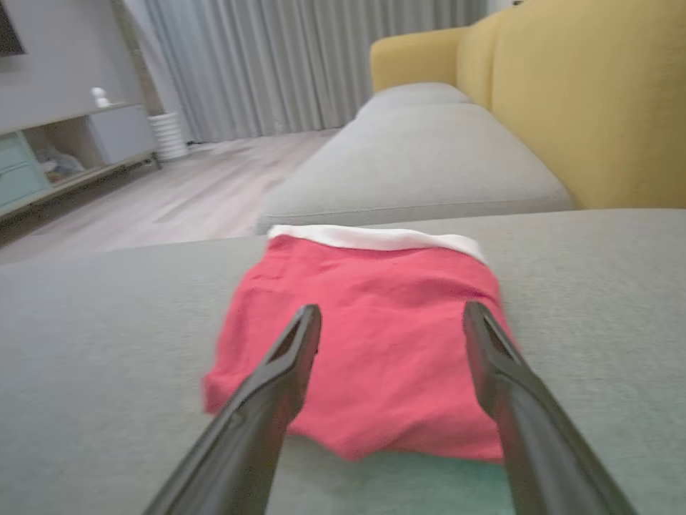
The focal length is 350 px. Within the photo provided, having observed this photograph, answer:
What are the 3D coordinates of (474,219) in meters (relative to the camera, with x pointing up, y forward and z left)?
(0.043, 0.393, -0.151)

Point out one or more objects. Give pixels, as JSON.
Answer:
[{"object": "white band", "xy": [382, 239]}]

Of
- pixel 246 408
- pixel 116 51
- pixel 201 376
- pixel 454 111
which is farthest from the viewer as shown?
pixel 116 51

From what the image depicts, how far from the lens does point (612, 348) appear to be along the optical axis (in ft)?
0.601

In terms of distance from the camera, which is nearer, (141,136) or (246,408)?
(246,408)

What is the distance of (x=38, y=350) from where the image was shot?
289 mm

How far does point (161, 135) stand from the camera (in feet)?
10.387

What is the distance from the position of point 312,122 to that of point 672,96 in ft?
11.591

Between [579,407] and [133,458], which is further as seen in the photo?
[133,458]

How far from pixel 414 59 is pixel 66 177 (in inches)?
94.09

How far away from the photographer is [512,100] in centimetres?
105.0

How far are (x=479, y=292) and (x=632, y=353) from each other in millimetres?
95

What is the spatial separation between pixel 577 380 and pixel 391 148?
2.272ft

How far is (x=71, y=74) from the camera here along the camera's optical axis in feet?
8.863

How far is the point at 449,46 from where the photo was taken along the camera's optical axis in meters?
2.394

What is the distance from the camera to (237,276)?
0.336m

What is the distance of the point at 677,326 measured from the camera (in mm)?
189

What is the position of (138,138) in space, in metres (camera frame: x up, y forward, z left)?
(0.856, 2.787, 1.472)
